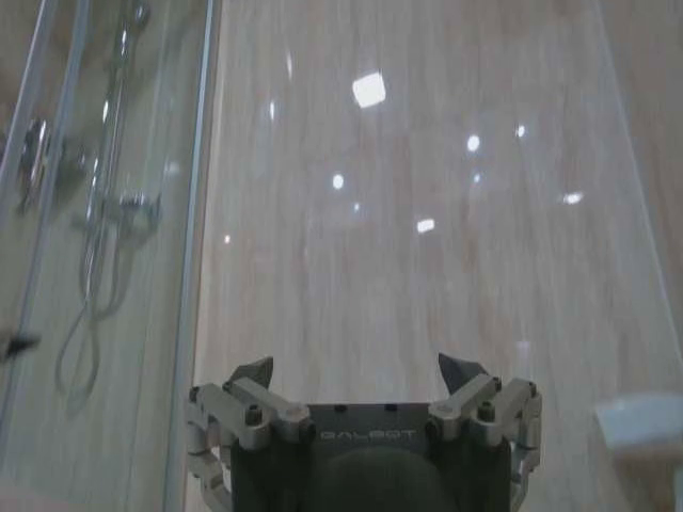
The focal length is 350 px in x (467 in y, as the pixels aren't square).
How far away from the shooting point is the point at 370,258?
786 millimetres

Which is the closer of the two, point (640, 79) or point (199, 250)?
point (640, 79)

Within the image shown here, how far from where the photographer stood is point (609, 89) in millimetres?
668

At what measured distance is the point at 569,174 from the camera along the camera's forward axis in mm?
663

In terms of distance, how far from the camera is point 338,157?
0.91 m

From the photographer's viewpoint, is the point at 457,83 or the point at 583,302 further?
the point at 457,83

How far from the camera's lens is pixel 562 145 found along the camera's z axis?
681 millimetres

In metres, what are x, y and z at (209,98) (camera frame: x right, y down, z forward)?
(-0.467, -0.424, 1.183)

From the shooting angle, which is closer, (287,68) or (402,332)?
(402,332)

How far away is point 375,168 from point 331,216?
139mm

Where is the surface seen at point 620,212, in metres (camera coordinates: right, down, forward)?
(0.489, -0.067, 0.609)

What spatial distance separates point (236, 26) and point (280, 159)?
516 mm

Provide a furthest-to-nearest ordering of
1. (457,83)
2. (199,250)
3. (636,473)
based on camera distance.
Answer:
(199,250) > (457,83) > (636,473)

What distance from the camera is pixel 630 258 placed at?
1.925 feet

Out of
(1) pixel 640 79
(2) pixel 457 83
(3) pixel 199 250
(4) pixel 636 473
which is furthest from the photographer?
(3) pixel 199 250

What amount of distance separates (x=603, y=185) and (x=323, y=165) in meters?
0.61

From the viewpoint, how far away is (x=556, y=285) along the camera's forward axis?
62.4 centimetres

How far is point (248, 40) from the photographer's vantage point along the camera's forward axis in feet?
3.89

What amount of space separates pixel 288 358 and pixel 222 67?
0.85 meters

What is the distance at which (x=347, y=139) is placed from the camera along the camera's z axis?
2.989 feet

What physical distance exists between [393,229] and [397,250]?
0.04 metres

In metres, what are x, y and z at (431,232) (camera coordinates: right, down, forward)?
(0.185, -0.050, 0.743)

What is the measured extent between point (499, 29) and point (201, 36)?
3.183ft
